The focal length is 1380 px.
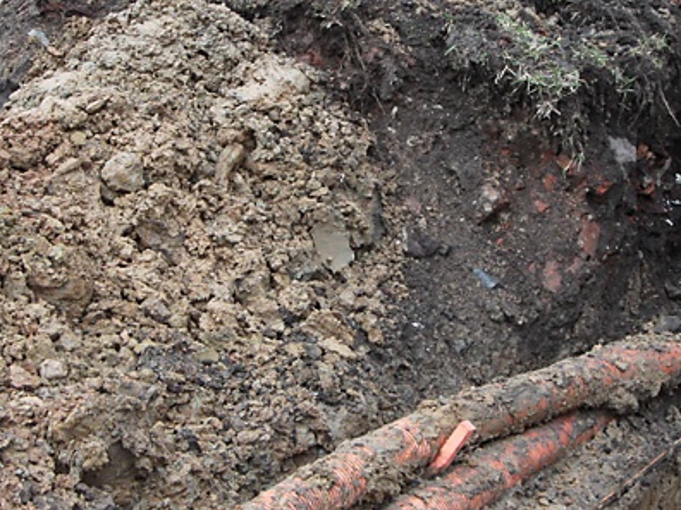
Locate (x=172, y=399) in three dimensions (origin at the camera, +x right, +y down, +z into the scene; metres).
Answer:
(-0.47, 0.41, 3.94)

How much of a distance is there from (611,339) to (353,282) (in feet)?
3.44

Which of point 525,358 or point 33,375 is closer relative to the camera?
point 33,375

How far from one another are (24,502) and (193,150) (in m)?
1.43

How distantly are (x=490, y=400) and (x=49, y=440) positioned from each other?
1325 millimetres

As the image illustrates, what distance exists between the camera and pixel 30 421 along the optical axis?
12.0ft

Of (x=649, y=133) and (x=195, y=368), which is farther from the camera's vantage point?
(x=649, y=133)

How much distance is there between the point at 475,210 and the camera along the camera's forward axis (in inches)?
191

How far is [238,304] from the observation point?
14.0 feet

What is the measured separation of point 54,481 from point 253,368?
76 centimetres

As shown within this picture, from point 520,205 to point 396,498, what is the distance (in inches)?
57.9

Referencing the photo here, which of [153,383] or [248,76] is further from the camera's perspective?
[248,76]

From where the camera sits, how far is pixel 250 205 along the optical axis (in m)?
4.52

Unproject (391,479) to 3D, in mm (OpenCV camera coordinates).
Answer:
(141, 617, 3809)

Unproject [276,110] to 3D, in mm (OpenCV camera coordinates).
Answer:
(-221, -498, 4735)

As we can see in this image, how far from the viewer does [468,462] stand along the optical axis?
4.03 m

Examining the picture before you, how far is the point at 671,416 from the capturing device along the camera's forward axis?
15.5 feet

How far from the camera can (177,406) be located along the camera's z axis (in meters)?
3.94

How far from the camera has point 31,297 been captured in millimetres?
3957

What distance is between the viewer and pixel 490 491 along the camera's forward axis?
399 cm

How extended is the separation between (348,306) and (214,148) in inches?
27.2
